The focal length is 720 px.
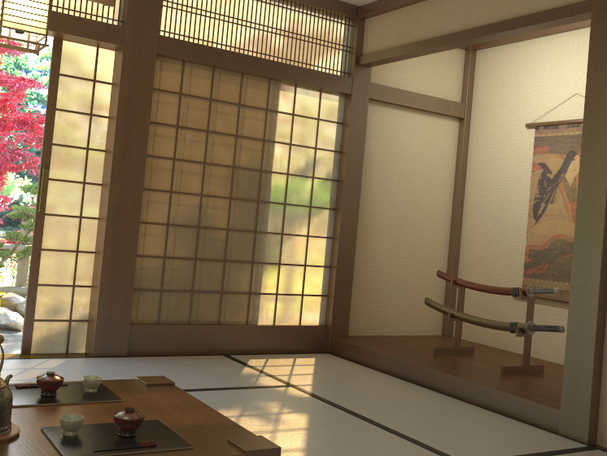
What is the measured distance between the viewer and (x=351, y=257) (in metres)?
6.29

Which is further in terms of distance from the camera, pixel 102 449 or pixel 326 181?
pixel 326 181

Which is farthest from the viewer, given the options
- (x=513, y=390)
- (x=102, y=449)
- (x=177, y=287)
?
(x=177, y=287)

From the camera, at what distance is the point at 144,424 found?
2448 mm

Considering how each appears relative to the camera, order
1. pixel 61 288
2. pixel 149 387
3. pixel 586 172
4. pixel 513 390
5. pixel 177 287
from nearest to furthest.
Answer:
1. pixel 149 387
2. pixel 586 172
3. pixel 513 390
4. pixel 61 288
5. pixel 177 287

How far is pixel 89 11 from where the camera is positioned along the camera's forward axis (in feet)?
16.5

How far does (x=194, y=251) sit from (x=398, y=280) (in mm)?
2062

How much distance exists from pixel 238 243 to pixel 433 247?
2.08 metres

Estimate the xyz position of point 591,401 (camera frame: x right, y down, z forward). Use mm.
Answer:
(1603, 959, 4119)

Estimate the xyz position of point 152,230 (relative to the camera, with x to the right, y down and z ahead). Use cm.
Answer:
(-113, 1, 538)

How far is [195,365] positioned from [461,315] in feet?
7.00

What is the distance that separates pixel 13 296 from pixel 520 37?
5.34 m

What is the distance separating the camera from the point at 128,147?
514cm

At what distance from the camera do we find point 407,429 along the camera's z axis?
4.03 m

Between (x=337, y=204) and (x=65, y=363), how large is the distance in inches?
103

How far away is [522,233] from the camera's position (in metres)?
6.38

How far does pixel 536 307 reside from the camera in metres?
6.21

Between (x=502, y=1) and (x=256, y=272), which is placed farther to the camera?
(x=256, y=272)

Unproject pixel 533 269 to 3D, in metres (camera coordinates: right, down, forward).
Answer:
(1.95, 0.35, 6.23)

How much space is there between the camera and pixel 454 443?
386 cm

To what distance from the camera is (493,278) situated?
6.62 meters

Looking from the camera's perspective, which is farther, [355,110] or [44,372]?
[355,110]

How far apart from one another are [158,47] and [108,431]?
11.6ft
